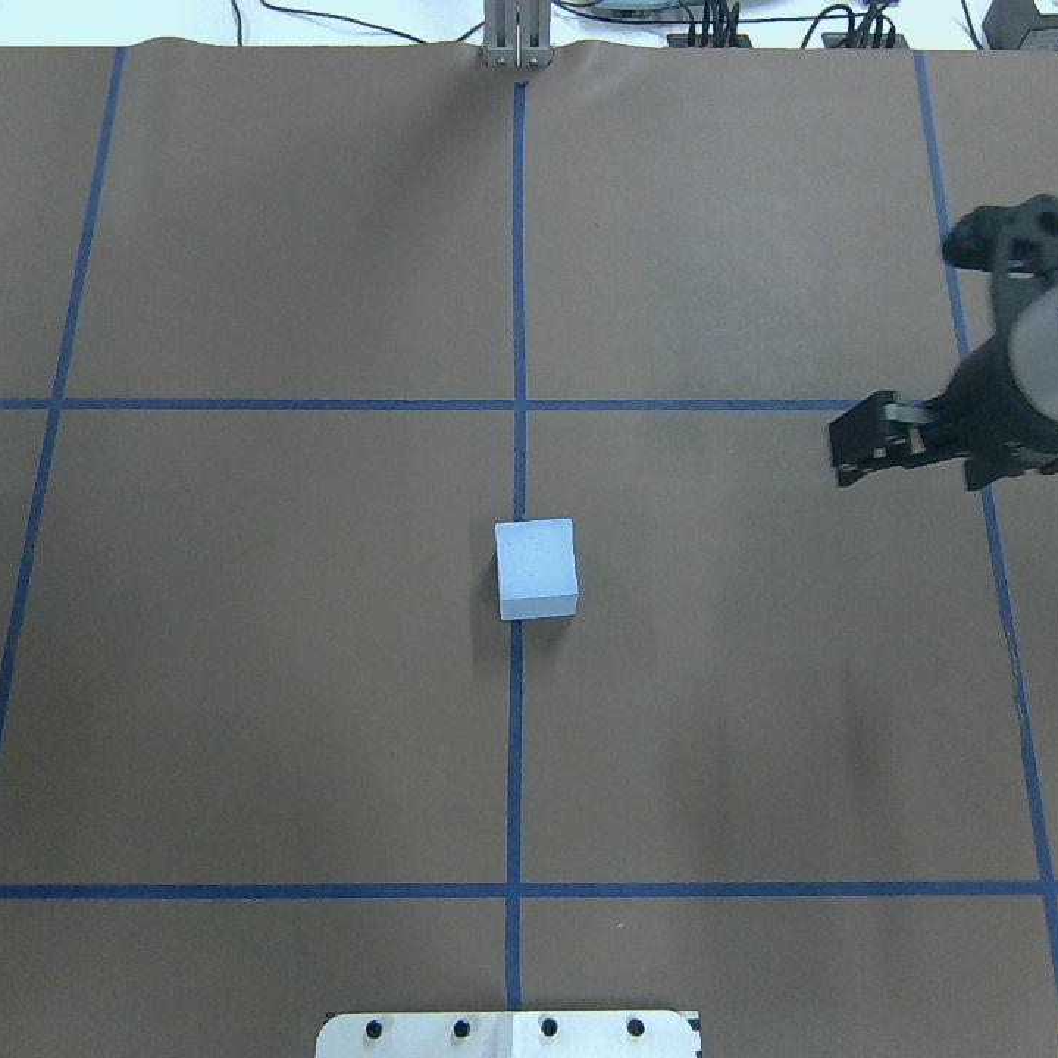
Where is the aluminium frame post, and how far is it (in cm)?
(516, 33), 99.1 cm
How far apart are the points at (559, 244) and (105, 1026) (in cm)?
73.3
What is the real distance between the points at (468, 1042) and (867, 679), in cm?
40.4
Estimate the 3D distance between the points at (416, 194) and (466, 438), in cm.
25.9
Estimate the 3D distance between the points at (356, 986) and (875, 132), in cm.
89.5
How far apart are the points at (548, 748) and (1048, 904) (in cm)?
38.7
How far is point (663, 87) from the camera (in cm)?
102.6
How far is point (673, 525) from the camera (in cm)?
85.9
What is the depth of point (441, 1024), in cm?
71.3
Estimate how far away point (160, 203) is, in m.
0.97
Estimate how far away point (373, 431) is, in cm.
88.9
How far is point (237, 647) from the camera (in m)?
0.82
